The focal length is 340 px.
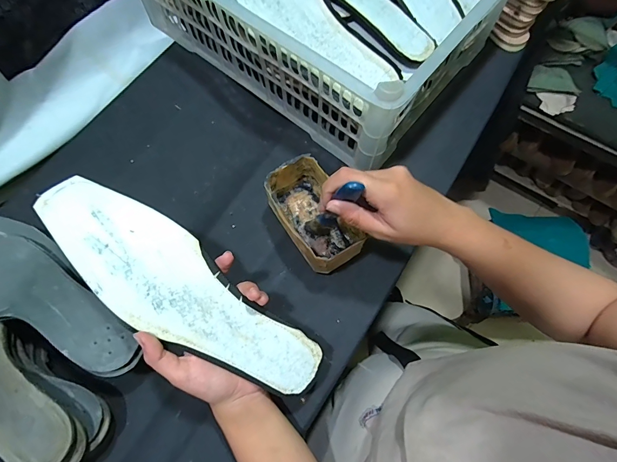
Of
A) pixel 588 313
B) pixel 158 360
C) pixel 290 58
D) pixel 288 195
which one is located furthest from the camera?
pixel 288 195

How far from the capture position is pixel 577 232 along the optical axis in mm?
1002

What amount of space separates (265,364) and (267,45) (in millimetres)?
345

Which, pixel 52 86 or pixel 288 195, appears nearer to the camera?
pixel 288 195

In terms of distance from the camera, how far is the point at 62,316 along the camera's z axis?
32.8cm

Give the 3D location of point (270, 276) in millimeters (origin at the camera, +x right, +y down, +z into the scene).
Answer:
(-46, 55, 415)

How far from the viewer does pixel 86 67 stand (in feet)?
2.08

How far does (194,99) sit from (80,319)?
1.071ft

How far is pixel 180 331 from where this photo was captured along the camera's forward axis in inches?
11.74

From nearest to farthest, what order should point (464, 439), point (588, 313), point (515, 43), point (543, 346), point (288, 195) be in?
point (464, 439), point (543, 346), point (588, 313), point (288, 195), point (515, 43)

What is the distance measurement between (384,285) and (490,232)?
13.7 cm

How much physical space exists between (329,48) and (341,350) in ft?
1.13

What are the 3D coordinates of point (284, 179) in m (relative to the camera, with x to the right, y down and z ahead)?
(-0.028, -0.062, 0.414)

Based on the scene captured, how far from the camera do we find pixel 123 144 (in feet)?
1.52

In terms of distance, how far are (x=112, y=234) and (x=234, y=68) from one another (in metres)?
0.32

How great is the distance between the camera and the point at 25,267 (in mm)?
354

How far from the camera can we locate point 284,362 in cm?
32.5

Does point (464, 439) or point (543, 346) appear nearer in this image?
point (464, 439)

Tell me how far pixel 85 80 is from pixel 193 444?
0.65 metres

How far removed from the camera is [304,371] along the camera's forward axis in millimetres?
330

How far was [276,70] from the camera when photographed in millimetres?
423

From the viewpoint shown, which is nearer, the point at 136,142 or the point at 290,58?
the point at 290,58

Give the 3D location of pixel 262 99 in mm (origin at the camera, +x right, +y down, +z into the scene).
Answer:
(-67, -192, 496)
